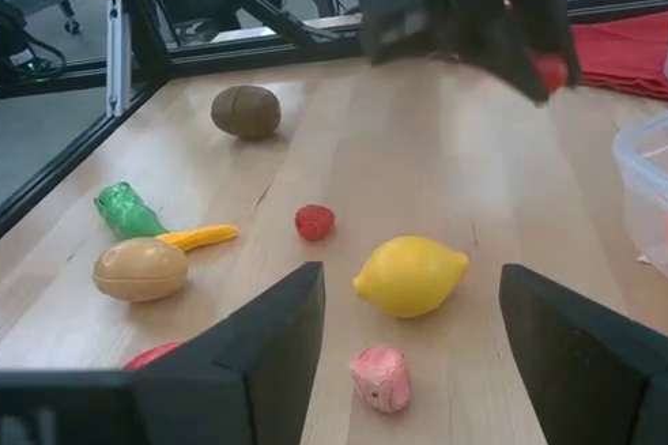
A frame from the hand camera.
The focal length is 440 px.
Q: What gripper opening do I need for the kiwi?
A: Approx. 6.5 centimetres.
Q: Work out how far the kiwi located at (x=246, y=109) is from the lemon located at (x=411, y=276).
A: Approx. 26.8 centimetres.
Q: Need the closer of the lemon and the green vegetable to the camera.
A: The lemon.
